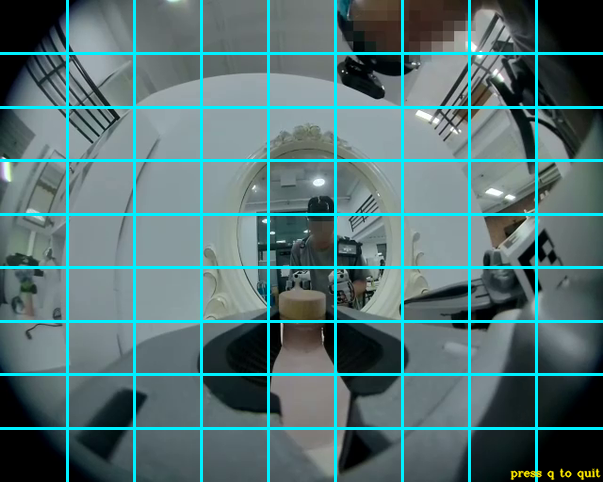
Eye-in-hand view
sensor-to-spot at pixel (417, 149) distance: 50 centimeters
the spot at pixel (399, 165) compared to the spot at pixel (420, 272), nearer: the spot at pixel (420, 272)
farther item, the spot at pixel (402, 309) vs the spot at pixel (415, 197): the spot at pixel (415, 197)
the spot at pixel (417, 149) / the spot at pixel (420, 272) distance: 60 centimeters
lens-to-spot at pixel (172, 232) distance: 37 centimeters
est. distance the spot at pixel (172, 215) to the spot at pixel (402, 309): 64 centimeters
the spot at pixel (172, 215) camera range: 39 centimeters
